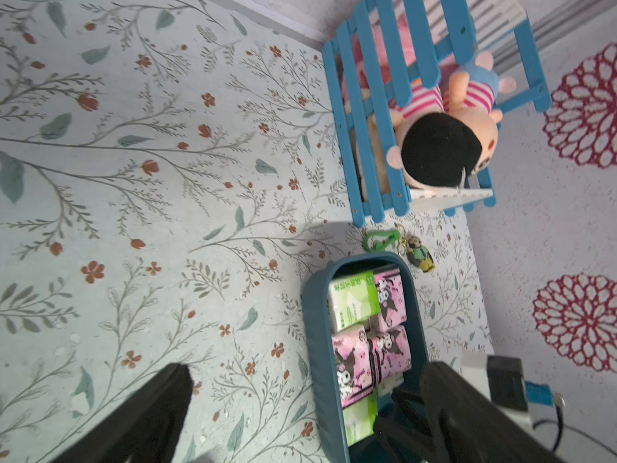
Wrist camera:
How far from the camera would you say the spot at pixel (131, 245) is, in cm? 25.4 centimeters
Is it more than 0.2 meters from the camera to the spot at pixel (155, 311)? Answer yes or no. Yes
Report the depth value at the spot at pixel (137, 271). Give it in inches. 10.0 inches
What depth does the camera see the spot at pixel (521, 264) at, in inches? 23.2 inches
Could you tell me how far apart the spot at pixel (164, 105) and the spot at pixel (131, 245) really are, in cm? 15.2 centimeters
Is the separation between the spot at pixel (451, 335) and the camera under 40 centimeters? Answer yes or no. No
